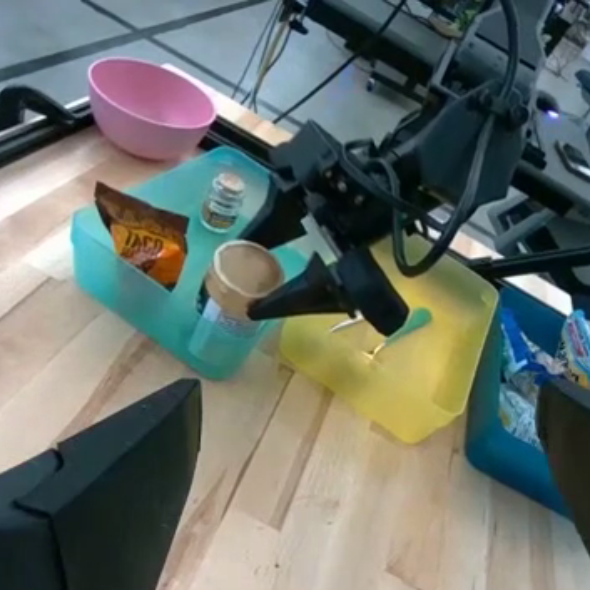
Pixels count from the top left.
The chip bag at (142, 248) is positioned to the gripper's left.
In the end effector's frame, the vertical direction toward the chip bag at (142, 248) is down.
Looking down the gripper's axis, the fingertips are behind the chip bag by 13.5 in.
